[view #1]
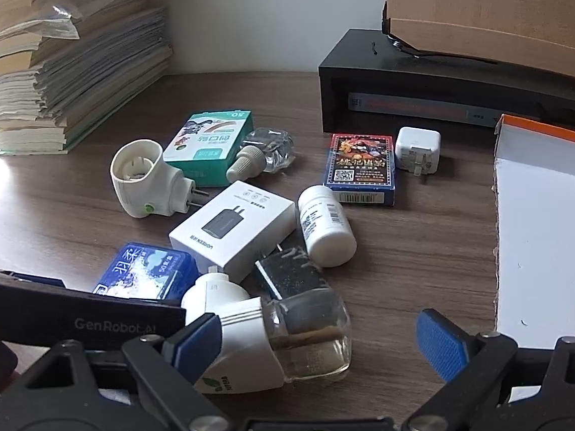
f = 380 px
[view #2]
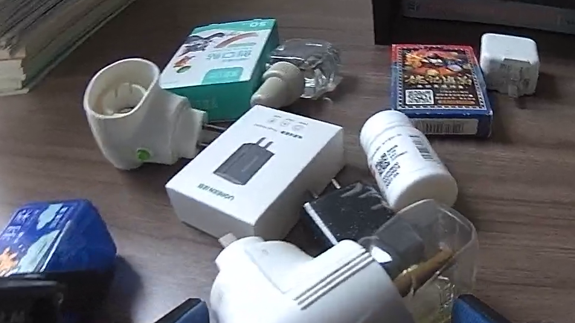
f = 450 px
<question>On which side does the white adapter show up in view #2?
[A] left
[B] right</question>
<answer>A</answer>
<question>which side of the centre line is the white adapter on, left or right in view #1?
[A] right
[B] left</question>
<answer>A</answer>
